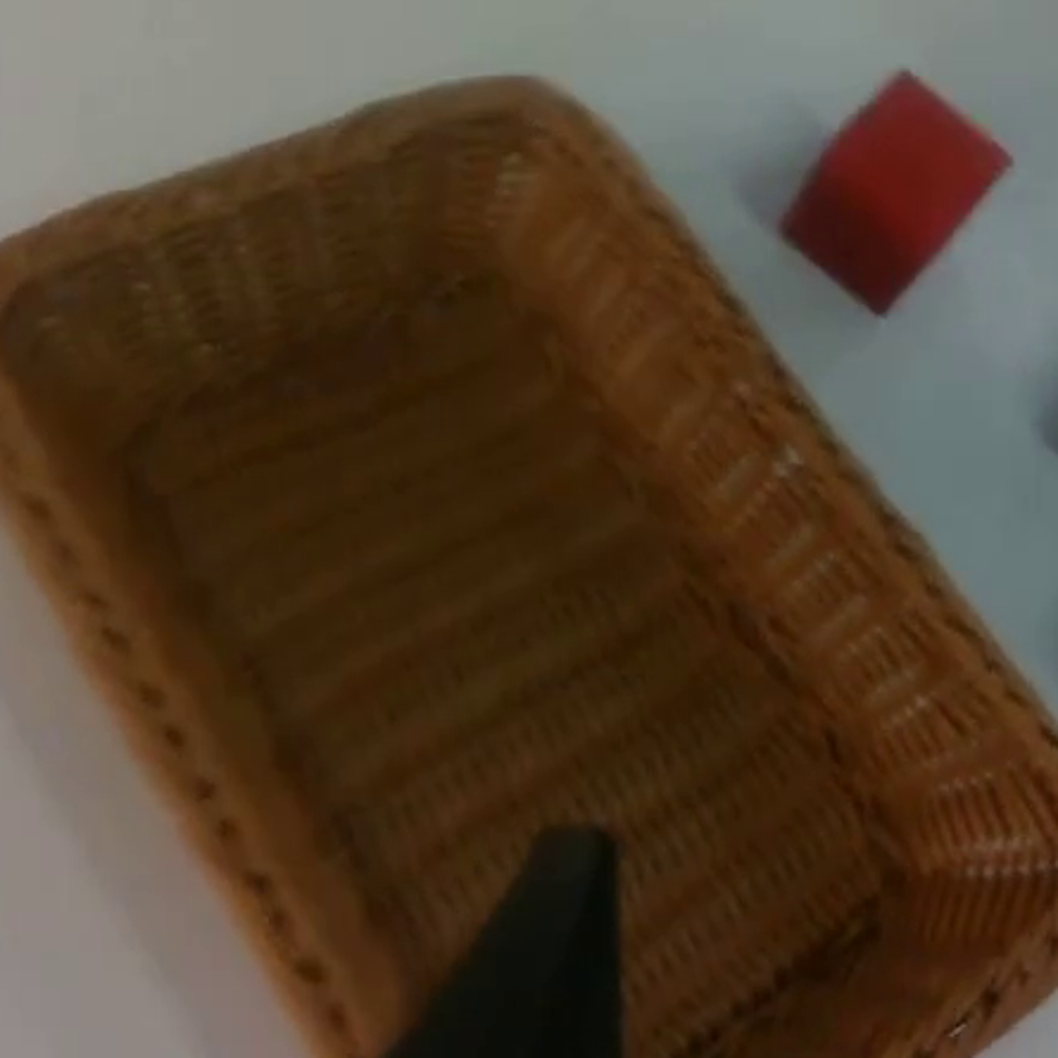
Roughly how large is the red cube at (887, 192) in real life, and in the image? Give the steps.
True size ~ 6.8 cm
Opposite edges: (825, 270), (955, 109)
Size in the image = sqrt((955 - 825)**2 + (270 - 109)**2) = 207 px
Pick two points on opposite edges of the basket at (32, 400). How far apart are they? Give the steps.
True size ~ 19.9 cm
Opposite edges: (187, 829), (839, 442)
Size in the image = sqrt((839 - 187)**2 + (829 - 442)**2) = 758 px
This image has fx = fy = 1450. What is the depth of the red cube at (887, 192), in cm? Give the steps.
Distance = focal length * true size / size in the image = 1450 * 6.8 / 207 = 47.6 cm
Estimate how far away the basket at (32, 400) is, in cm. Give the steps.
Distance = focal length * true size / size in the image = 1450 * 19.9 / 758 = 38.1 cm
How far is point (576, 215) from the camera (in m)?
0.432
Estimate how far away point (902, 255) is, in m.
0.488
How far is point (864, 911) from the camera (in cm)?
41.3
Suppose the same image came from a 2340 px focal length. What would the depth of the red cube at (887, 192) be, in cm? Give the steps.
Distance = focal length * true size / size in the image = 2340 * 6.8 / 207 = 76.9 cm
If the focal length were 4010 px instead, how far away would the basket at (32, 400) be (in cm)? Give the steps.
Distance = focal length * true size / size in the image = 4010 * 19.9 / 758 = 105.3 cm
